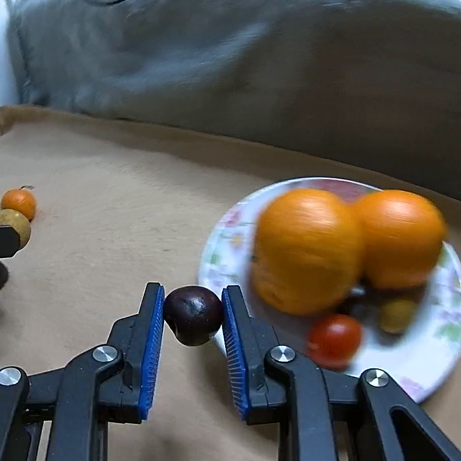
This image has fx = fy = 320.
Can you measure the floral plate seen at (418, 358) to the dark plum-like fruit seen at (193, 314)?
13.9 centimeters.

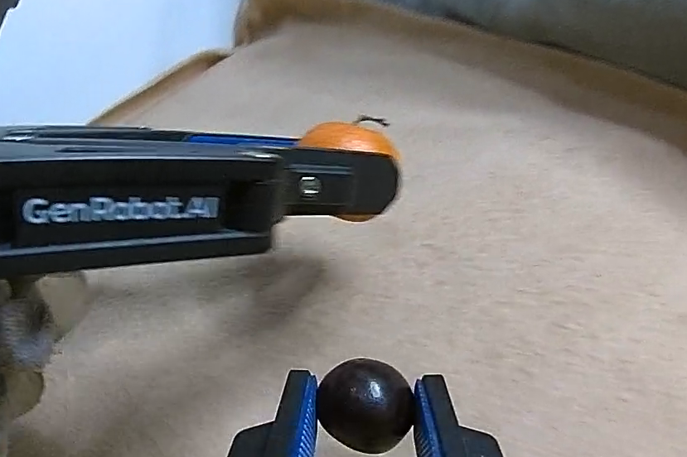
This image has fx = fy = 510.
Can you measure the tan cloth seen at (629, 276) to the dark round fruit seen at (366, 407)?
12.2 centimeters.

